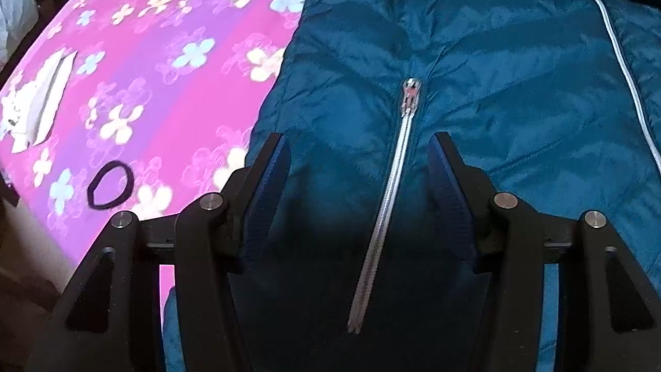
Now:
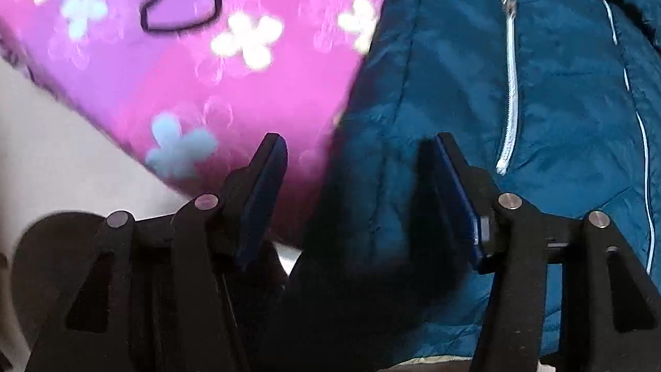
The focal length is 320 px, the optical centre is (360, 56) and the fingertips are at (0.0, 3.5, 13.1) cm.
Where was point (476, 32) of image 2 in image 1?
[343, 162]
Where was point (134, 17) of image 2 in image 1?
[86, 198]
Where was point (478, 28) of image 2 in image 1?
[345, 154]
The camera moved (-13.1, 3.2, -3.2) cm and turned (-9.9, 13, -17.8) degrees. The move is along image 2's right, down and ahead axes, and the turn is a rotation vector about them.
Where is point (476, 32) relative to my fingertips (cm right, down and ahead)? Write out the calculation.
Match in image 1: (343, 162)
Lens distortion: small
Corrected for the turn = (343, 162) rotated by (9.9, -13, 17.8) degrees = (247, 86)
Parallax in x = 247 - 476 = -229 px
Pixels from centre = 247 - 360 = -113 px
Depth = (focal length * move right - pixels from centre * move ahead) / parallax = (320 * (-13.1) - (-113) * (-3.2)) / (-229) = (-4192 - 361.6) / (-229) = -4553.6 / (-229) = 19.9 cm
Right of the camera ~ 7.6 cm
Down from the camera ~ -1.6 cm
Offset = (right, down, depth) - fingertips = (7.6, -1.6, 19.9) - (0.0, 3.5, 13.1) = (7.6, -5.1, 6.8) cm
Between the fingers? no
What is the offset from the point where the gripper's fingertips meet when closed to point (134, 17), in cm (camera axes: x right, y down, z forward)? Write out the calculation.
Match in image 1: (86, 198)
Lens distortion: too large to triangulate
Depth by eye ~ 14.6 cm
Right of the camera ~ -12.7 cm
Down from the camera ~ -2.2 cm
Offset = (right, down, depth) - fingertips = (-12.7, -2.2, 14.6) - (0.0, 3.5, 13.1) = (-12.7, -5.7, 1.5) cm
Between the fingers? no
